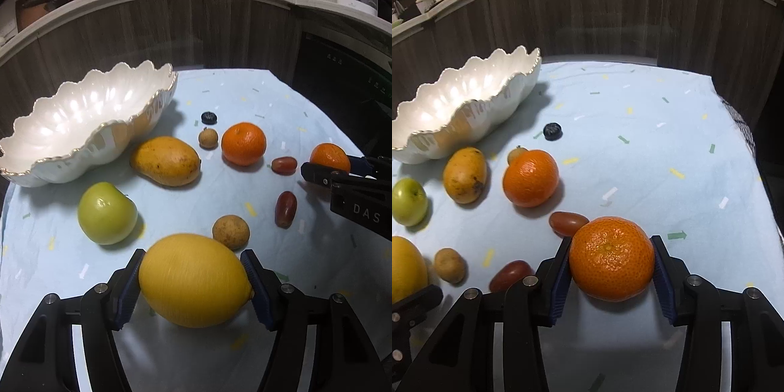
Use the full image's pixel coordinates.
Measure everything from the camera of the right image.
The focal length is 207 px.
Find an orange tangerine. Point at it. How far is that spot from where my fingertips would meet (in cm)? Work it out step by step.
Where the fingertips would meet: pixel (613, 244), depth ≈ 12.9 cm
Orange tangerine: pixel (612, 258), depth ≈ 8.8 cm
Forward = object depth - fingertip depth = 8.8 - 12.9 = -4.1 cm
Right of the fingertips ≈ 0.0 cm
Down from the fingertips ≈ -0.5 cm
Straight-line distance = √(forward² + right² + down²) = √((-4.1)² + 0.0² + (-0.5)²) = 4.1 cm
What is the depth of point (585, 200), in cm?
16.4
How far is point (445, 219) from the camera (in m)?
0.148
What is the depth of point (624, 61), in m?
0.585
